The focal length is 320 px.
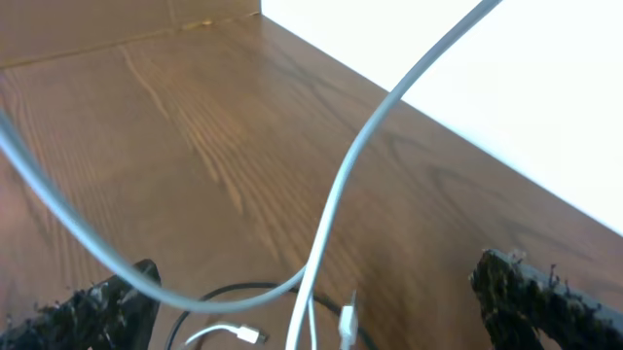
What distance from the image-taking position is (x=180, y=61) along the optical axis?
60.3cm

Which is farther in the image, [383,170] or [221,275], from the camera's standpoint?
[383,170]

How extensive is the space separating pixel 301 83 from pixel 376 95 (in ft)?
0.451

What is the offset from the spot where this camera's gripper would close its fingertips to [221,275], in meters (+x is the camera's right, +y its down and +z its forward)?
(-0.088, 0.068, 0.223)

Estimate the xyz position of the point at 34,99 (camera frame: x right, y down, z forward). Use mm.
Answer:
(-434, -117, 495)

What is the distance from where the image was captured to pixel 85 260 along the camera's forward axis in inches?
12.56

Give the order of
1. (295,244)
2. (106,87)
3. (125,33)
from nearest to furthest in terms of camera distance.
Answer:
(295,244) → (106,87) → (125,33)

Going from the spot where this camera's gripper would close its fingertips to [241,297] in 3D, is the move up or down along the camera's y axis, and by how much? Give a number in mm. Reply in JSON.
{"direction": "down", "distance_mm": 85}

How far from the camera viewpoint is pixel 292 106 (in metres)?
0.525

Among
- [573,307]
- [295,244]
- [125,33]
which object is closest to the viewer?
[573,307]

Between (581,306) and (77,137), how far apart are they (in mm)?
543

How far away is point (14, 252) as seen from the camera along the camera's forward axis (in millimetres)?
320

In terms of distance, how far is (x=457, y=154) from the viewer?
1.540 feet

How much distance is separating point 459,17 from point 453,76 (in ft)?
0.265

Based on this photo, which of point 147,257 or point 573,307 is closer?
point 573,307

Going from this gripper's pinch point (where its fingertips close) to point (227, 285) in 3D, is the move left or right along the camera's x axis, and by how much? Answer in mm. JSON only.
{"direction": "left", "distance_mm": 80}

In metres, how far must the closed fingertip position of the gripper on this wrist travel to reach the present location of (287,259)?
0.248

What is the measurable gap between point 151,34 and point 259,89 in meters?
0.313

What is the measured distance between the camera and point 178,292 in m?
0.304

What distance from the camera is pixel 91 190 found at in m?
0.381

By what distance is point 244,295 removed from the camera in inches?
12.01

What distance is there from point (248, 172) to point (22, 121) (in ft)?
1.147

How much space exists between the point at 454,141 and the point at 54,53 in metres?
0.732

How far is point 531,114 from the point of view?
0.405 m

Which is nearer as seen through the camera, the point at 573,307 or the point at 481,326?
the point at 573,307

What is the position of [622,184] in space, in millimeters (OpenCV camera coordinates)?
(363, 12, 362)

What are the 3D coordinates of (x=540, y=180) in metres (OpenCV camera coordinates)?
(0.319, 0.009, 0.430)
